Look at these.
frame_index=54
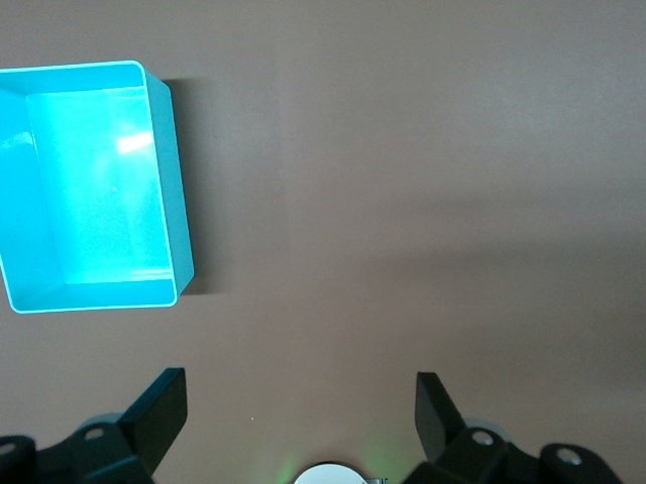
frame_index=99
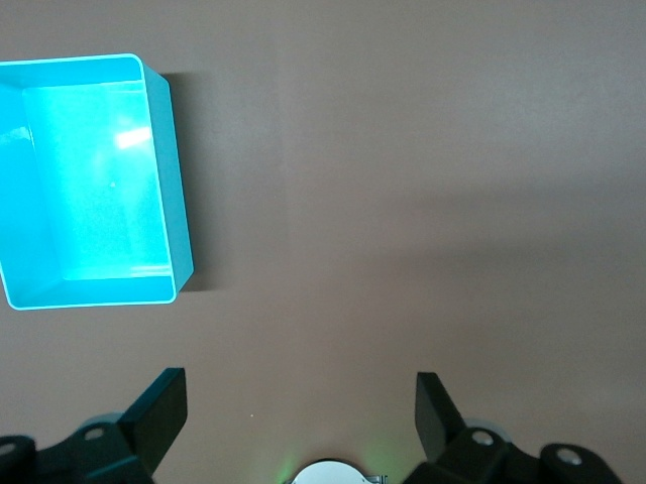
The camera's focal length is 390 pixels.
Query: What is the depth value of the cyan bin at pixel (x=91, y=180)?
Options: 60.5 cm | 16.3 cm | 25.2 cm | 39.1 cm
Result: 60.5 cm
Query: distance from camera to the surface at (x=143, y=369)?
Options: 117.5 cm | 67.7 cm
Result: 67.7 cm
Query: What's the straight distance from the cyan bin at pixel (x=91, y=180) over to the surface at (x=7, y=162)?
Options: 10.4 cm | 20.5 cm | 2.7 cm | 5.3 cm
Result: 10.4 cm
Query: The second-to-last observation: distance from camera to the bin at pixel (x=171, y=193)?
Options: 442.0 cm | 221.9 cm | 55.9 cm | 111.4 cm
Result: 55.9 cm
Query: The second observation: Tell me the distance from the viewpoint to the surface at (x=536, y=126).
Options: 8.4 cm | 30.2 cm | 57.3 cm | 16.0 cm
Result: 57.3 cm
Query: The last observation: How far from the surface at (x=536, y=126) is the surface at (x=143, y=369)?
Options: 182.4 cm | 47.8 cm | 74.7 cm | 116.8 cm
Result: 74.7 cm
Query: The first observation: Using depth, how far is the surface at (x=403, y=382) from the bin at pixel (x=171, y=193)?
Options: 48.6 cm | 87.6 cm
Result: 48.6 cm
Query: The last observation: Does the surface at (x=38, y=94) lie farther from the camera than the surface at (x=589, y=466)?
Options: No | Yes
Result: Yes
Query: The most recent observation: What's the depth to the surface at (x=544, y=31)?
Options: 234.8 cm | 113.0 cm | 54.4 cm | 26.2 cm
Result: 54.4 cm
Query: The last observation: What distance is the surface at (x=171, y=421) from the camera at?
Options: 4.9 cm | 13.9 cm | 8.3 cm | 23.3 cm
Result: 13.9 cm
